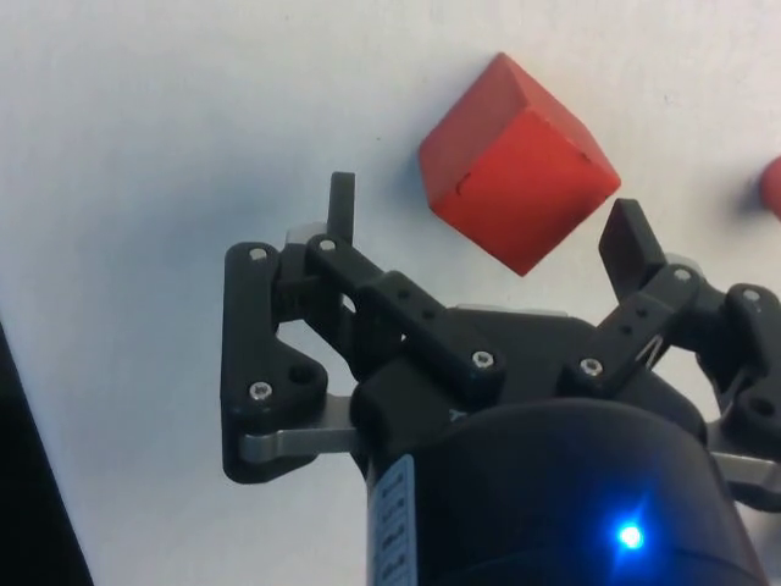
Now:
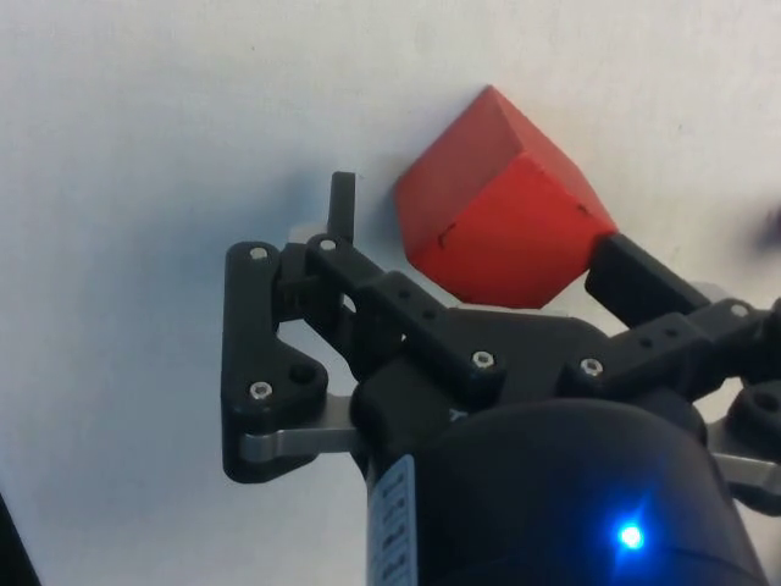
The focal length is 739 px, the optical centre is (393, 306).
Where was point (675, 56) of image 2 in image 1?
[661, 33]
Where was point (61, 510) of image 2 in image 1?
[97, 449]
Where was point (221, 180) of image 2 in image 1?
[256, 137]
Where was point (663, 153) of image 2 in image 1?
[650, 121]
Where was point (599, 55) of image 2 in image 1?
[594, 30]
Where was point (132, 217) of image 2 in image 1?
[176, 171]
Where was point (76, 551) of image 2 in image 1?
[108, 489]
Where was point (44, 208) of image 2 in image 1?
[98, 160]
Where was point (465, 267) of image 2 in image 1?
[472, 212]
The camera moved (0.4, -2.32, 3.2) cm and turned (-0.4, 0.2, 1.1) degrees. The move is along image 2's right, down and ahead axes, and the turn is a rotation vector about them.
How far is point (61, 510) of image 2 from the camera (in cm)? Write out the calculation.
In image 1: (97, 449)
Lens distortion: small
Corrected for the turn = (97, 449) rotated by (0.4, -0.2, -1.1) degrees = (97, 450)
Disparity in y = 450 − 510 = -60 px
Pixels from centre = 450 − 306 = 144 px
Depth = (focal length × move down − pixels from centre × move ahead) ÷ disparity = (739 × (-2.32) − 144 × 3.2) ÷ (-60) = (-1714.48 − 460.8) ÷ (-60) = -2175.28 ÷ (-60) = 36.3 cm
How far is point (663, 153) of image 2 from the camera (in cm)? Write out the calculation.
In image 1: (650, 121)
Lens distortion: small
Corrected for the turn = (650, 121) rotated by (0.4, -0.2, -1.1) degrees = (644, 111)
Disparity in y = 111 − 153 = -42 px
Pixels from centre = 111 − 306 = -195 px
Depth = (focal length × move down − pixels from centre × move ahead) ÷ disparity = (739 × (-2.32) − (-195) × 3.2) ÷ (-42) = (-1714.48 − (-624)) ÷ (-42) = -1090.48 ÷ (-42) = 26.0 cm
